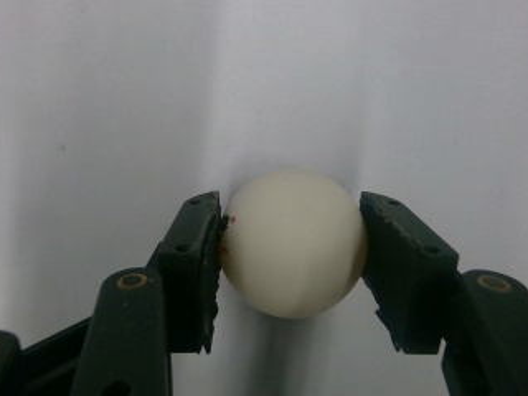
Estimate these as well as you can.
- How wide is the white ball located at [294, 238], for grasping purposes? Reply in plain English.
- The width of the white ball located at [294, 238] is 33 millimeters.
- How far from the camera would you say the white ball located at [294, 238] is? Reply in plain English.
- The camera depth at the white ball located at [294, 238] is 76 millimeters.
